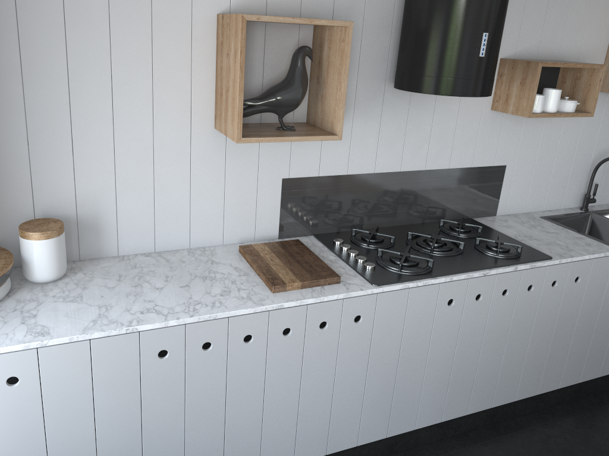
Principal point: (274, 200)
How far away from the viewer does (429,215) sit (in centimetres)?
280

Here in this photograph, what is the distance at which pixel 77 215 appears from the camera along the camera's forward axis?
82.3 inches

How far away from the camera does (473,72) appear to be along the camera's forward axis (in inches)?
82.7

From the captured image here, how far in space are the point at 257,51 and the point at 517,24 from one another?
54.6 inches

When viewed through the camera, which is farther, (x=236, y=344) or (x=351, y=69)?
(x=351, y=69)

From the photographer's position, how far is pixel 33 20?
5.99 feet

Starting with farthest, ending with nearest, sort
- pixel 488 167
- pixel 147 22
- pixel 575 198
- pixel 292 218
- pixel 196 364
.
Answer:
1. pixel 575 198
2. pixel 488 167
3. pixel 292 218
4. pixel 147 22
5. pixel 196 364

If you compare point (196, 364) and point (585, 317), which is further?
point (585, 317)

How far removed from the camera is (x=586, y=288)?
2578 mm

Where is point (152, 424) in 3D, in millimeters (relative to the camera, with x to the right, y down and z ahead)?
(-426, 792, 1852)

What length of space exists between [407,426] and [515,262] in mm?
891

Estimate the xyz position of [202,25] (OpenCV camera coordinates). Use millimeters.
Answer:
(-281, -679, 2048)

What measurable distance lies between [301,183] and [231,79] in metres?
0.68

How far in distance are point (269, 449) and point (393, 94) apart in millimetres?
1651

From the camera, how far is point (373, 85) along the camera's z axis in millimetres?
2421

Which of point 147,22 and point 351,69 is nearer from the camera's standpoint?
point 147,22

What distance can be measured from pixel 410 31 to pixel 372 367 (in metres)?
1.40

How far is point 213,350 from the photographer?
72.9 inches

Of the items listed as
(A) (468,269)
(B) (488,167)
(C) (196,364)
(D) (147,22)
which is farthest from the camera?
(B) (488,167)

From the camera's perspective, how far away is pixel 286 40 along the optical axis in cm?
220

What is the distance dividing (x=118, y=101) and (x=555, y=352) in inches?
94.9

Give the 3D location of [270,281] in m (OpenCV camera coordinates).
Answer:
(-0.01, 0.31, 2.00)

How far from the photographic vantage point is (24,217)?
2017 mm
